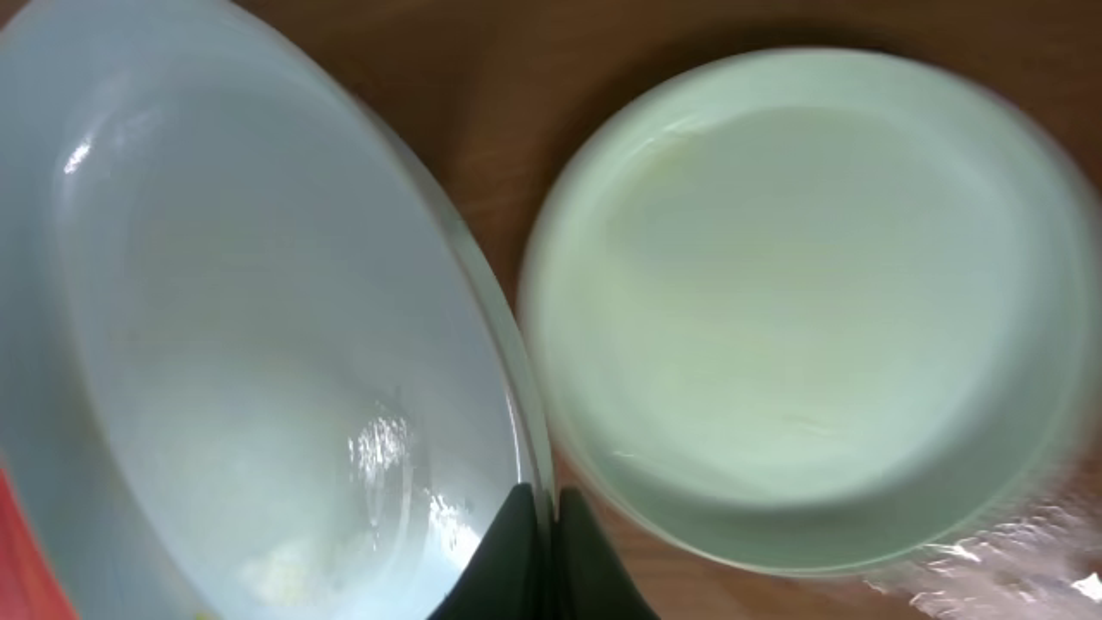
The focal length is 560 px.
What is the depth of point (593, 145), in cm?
21.2
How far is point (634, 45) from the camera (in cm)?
23.0
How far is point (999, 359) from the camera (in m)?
0.196
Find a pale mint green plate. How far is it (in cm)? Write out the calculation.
Position in the image: (810, 295)
Edges: (811, 50), (811, 574)
Span in the image = 574 − 50 = 524 px
Real span ≈ 19.1 cm
Depth = focal length × real span ÷ span in the image = 560 × 19.1 ÷ 524 = 20.4 cm
